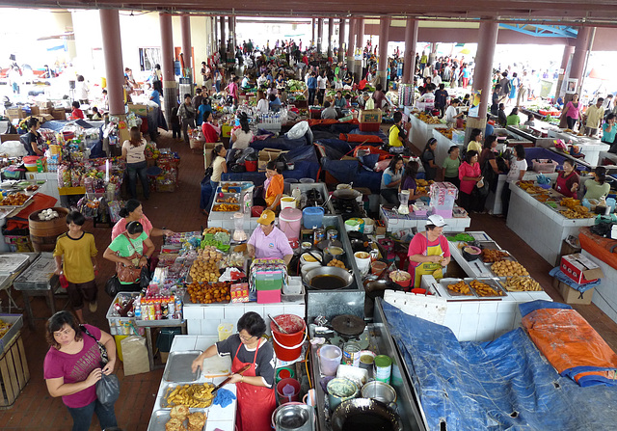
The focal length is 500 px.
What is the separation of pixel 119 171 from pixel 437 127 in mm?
8741

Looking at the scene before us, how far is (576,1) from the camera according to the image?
7.56m

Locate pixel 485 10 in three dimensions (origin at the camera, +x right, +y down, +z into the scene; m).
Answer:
(3.22, -3.74, 9.02)

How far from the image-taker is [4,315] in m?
5.29

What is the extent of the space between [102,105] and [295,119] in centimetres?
784

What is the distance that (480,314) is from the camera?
5.73 m

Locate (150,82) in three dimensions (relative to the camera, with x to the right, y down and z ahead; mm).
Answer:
(-7096, -5989, 22312)

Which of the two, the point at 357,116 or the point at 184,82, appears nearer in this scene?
the point at 357,116

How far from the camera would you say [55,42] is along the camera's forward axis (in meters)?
28.2

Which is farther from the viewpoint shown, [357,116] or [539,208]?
[357,116]

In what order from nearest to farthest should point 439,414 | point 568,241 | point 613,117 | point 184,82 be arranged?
point 439,414 < point 568,241 < point 613,117 < point 184,82

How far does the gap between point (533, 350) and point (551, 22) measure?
845cm

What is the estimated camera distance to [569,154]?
11961mm

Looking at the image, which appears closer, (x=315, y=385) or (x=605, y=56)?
(x=315, y=385)

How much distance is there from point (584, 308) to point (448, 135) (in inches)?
276

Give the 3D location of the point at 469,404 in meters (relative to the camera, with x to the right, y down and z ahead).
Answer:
(1.46, 1.71, 4.48)

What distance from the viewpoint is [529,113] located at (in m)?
18.2

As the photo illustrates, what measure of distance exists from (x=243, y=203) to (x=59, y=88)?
19.3 meters

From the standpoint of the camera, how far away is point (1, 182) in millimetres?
8961

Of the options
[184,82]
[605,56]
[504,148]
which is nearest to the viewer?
[504,148]

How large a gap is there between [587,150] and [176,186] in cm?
1046

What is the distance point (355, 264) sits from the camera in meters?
5.86

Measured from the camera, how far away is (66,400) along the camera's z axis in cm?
411
